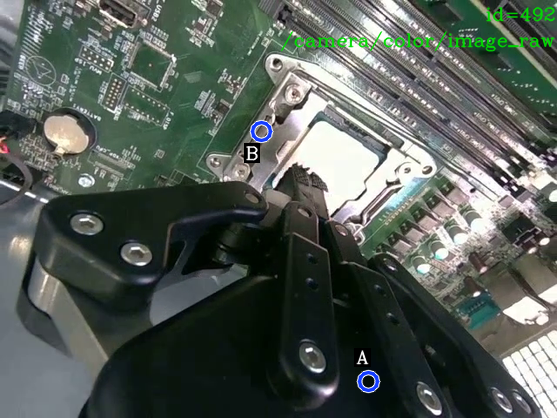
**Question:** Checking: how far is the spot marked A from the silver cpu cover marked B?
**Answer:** 118mm

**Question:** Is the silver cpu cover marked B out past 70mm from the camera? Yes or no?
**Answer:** yes

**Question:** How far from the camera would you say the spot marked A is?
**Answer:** 71mm

